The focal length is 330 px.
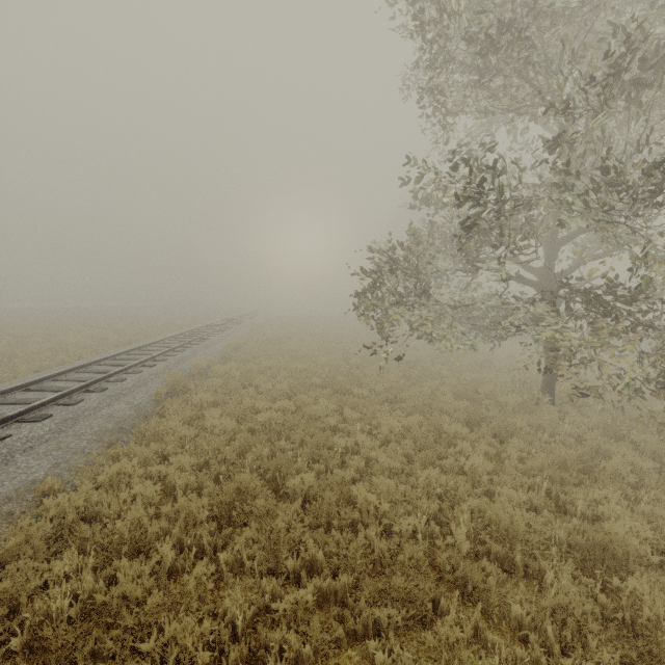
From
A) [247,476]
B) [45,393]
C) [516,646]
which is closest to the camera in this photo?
[516,646]

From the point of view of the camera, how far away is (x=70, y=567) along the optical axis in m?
3.98

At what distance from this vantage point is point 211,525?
484 centimetres

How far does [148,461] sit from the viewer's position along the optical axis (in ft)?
20.9

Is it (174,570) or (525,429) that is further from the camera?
(525,429)

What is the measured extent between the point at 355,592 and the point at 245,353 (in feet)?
45.5

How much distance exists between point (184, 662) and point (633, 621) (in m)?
4.86

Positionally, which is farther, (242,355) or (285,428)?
(242,355)

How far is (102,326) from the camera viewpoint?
2494 centimetres

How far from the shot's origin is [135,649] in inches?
135

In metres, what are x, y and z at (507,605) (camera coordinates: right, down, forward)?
(2.07, 3.23, 3.94)

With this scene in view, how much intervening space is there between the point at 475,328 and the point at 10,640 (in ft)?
53.7

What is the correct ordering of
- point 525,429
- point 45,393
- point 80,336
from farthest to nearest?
point 80,336 → point 45,393 → point 525,429

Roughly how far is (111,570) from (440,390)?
1099 centimetres

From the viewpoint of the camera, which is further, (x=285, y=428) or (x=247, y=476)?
(x=285, y=428)

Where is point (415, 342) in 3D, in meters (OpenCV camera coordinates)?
(5.86, 0.70, 23.59)

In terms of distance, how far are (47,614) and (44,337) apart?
20.7 meters

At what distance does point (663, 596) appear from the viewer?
347 cm

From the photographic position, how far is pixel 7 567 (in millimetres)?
3912

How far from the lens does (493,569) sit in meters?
4.31

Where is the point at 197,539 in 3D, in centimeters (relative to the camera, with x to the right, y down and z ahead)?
(-189, 291, 467)

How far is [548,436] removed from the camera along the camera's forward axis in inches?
338
